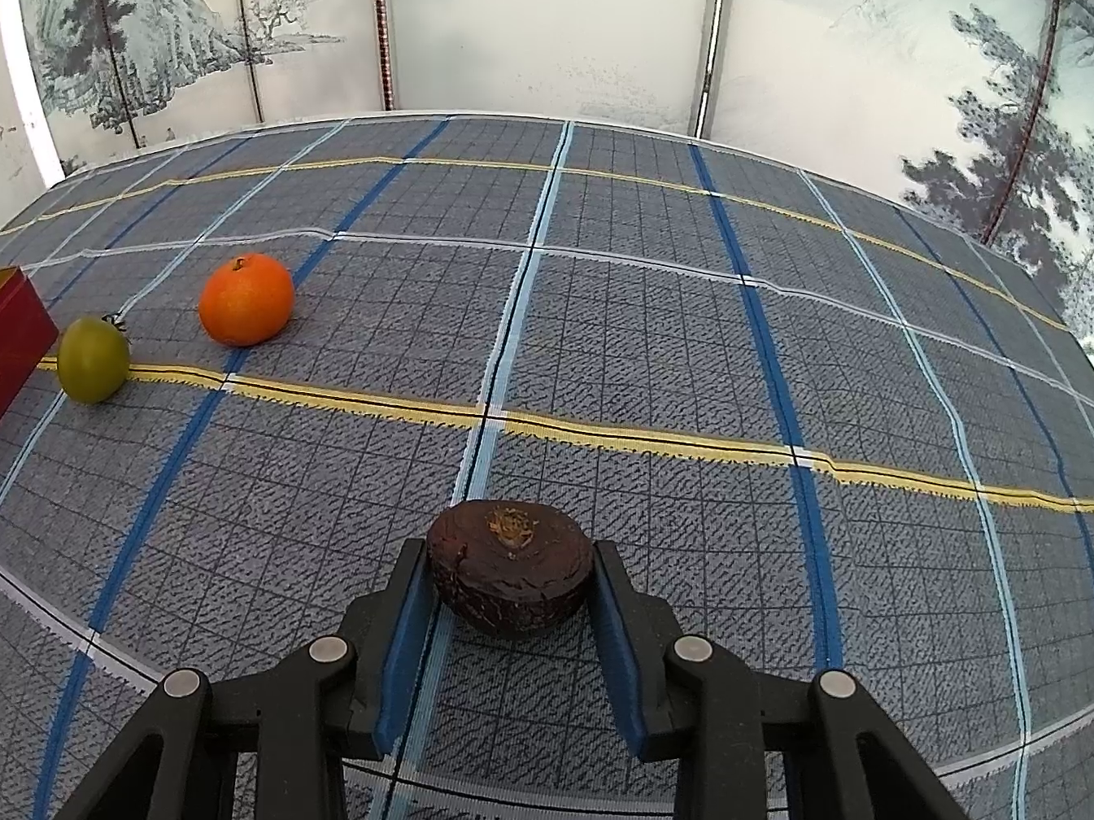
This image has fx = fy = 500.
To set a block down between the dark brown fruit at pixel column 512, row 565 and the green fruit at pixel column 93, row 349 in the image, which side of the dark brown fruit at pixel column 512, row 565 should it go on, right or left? left
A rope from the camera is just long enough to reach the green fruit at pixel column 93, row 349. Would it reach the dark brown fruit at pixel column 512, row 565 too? yes
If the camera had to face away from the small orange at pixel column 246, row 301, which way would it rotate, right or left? right
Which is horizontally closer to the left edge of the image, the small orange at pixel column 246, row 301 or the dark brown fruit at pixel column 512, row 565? the small orange
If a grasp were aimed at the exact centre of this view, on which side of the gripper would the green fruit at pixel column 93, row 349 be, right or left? left
